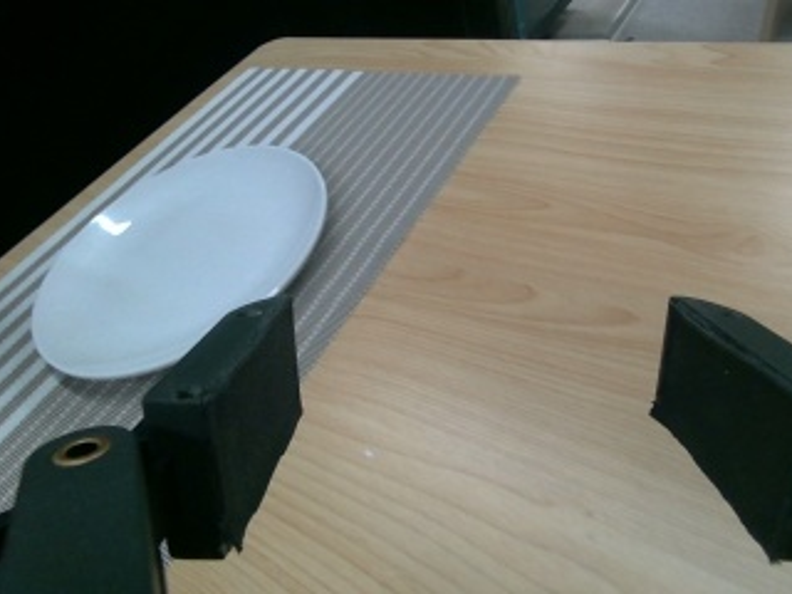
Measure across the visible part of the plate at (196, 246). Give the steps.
True span ≈ 19.9 cm
Opposite edges: (40, 350), (313, 166)
Span in the image = √((313 - 40)² + (350 - 166)²) = 329 px
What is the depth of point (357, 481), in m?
0.230
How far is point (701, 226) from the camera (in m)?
0.271
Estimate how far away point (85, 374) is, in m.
0.287
